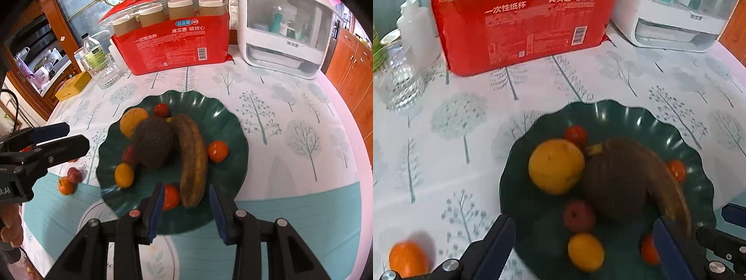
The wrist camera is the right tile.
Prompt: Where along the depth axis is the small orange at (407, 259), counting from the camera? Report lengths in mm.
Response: 158

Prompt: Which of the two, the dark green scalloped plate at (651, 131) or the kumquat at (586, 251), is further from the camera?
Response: dark green scalloped plate

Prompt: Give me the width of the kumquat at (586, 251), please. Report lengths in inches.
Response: 1.3

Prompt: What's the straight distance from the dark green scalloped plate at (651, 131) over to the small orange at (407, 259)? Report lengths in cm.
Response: 31.6

